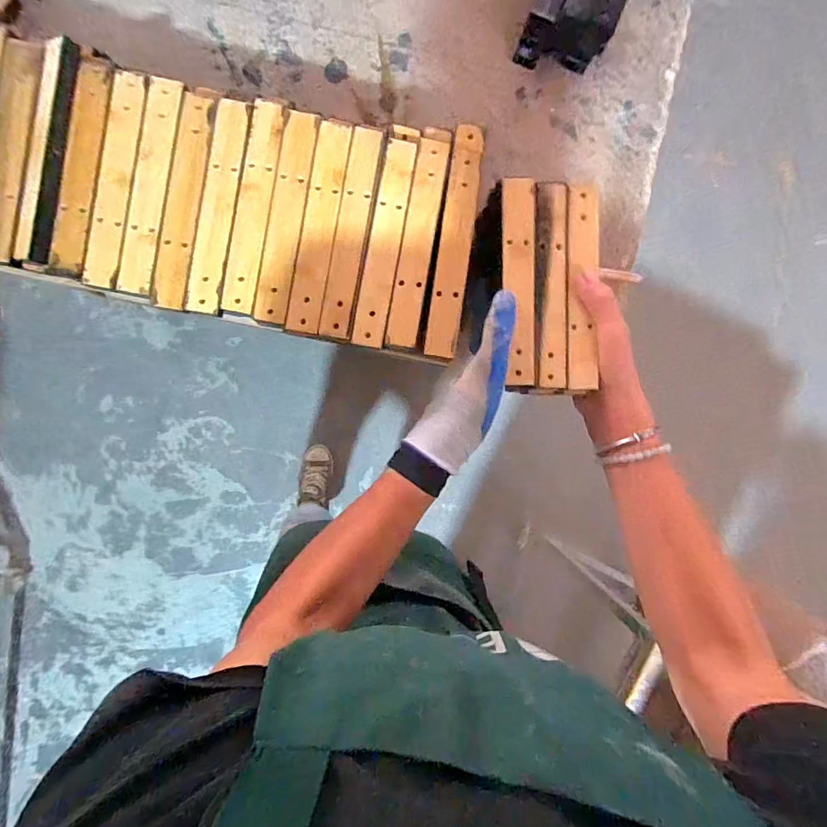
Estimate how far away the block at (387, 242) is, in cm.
37.9
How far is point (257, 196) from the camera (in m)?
0.369
